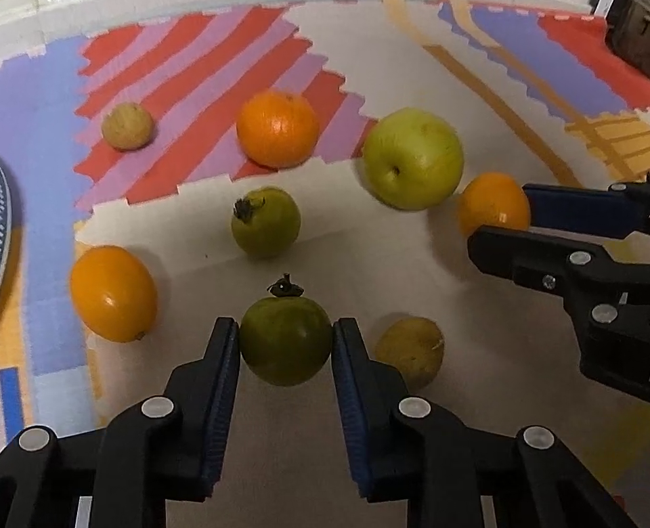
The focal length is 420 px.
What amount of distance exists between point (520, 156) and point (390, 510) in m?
0.229

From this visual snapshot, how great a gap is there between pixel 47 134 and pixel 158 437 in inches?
8.73

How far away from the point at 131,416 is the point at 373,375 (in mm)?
54

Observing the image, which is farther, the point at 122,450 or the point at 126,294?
the point at 126,294

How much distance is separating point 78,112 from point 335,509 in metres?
0.259

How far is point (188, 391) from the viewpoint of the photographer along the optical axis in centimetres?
8.6

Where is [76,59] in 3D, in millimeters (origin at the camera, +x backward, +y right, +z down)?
(-248, -188, -153)

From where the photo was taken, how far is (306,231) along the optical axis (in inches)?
7.59

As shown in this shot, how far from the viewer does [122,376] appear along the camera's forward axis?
14.1cm

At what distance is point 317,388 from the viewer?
0.153m

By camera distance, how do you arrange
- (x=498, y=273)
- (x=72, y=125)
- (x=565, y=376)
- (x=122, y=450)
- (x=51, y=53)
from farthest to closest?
(x=51, y=53)
(x=72, y=125)
(x=565, y=376)
(x=498, y=273)
(x=122, y=450)

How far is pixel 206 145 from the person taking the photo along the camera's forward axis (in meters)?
0.216

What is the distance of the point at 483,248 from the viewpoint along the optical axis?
0.149 meters

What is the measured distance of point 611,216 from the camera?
0.455 feet

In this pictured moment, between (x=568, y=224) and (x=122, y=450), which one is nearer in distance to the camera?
(x=122, y=450)

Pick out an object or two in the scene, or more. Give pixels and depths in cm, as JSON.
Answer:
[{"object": "colorful mat", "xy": [290, 520], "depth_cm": 12.3}, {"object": "stem", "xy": [286, 287], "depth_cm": 12.9}, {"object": "brownish-yellow fruit", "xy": [410, 350], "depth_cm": 14.1}]

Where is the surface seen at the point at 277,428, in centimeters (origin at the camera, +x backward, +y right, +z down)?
(-14.2, -1.6, 6.0)

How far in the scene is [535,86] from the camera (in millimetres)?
323
